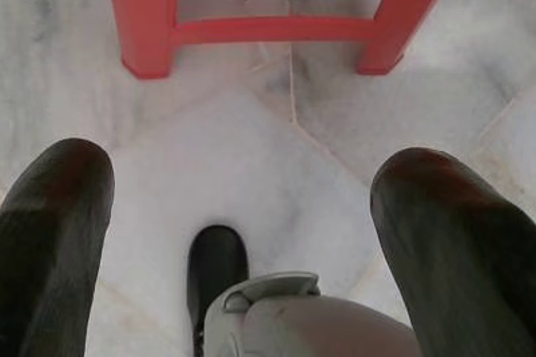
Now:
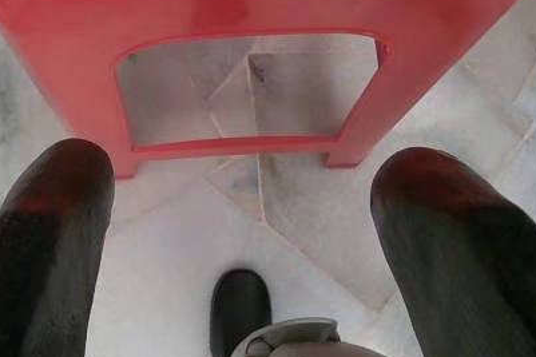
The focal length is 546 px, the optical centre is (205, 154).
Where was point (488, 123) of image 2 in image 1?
[520, 38]
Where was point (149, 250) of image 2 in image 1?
[180, 146]
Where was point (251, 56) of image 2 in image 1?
out of view
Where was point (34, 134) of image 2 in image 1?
[72, 31]
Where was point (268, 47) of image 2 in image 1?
out of view
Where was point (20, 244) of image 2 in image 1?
on the gripper
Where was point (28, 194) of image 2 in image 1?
on the gripper
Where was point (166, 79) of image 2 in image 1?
out of view
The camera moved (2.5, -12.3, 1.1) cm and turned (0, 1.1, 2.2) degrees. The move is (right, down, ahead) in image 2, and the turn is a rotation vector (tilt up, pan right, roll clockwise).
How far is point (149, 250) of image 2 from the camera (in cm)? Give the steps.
In image 1: (180, 146)
Lens distortion: small
Corrected for the turn = (180, 146) rotated by (0, -1.1, -2.2) degrees = (169, 147)
Parallax in y = 147 − 250 = -103 px
Pixels from centre = 147 − 154 = -7 px
Depth = (focal length × move down − pixels from centre × move ahead) ÷ parallax = (546 × (-12.3) − (-7) × 1.1) ÷ (-103) = (-6715.8 − (-7.7)) ÷ (-103) = -6708.1 ÷ (-103) = 65.1 cm
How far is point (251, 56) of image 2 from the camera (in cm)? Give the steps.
In image 1: out of view, so can't triangulate
Depth by eye ≈ 67.8 cm
